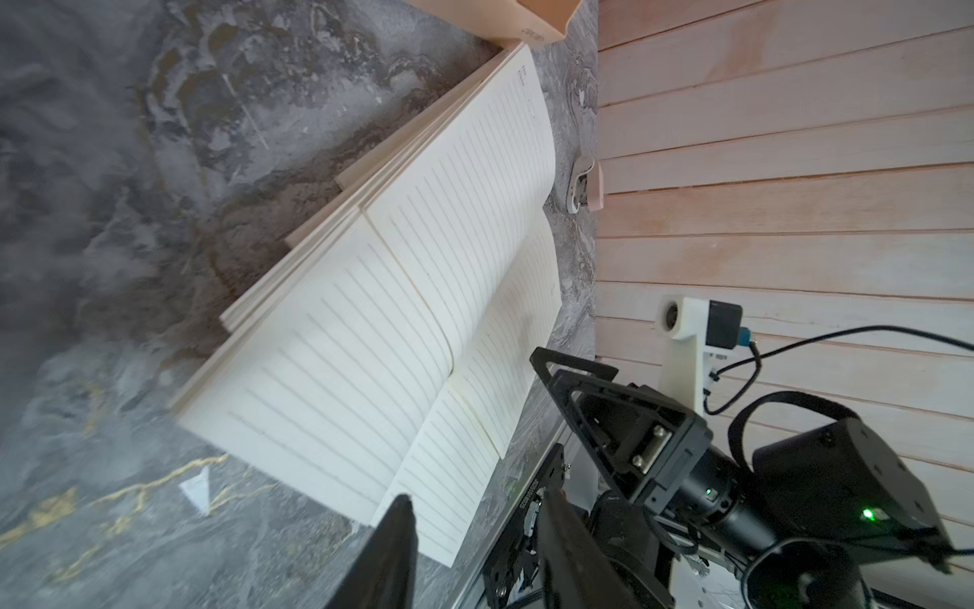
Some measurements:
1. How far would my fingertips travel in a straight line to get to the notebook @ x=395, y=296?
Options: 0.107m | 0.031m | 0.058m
0.107m
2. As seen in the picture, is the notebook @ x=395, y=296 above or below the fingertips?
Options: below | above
above
